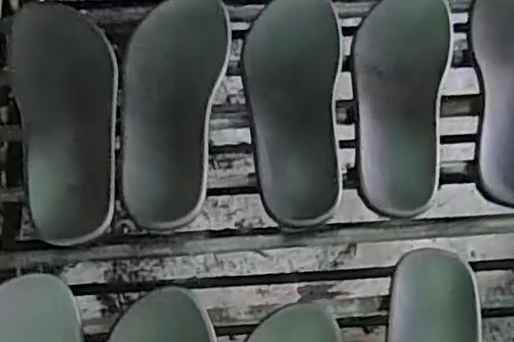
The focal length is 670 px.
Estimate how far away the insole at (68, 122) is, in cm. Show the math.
Opposite edges: (56, 2), (81, 244)
Real span ~ 22.0 cm
Span in the image = sqrt((81 - 56)**2 + (244 - 2)**2) = 243 px
Distance from the camera = focal length * real span / span in the image = 670 * 22.0 / 243 = 60.7 cm
